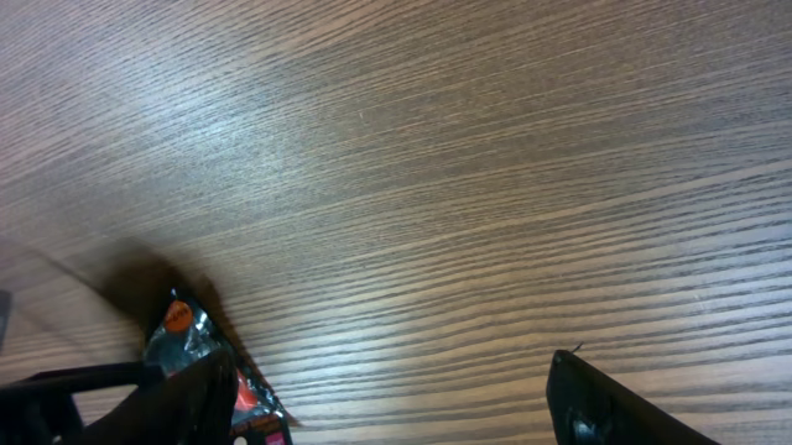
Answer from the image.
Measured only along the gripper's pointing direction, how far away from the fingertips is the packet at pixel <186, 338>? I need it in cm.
13.9 cm

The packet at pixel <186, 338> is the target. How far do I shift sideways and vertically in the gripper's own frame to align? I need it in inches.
left: 5.5 in, down: 4.4 in

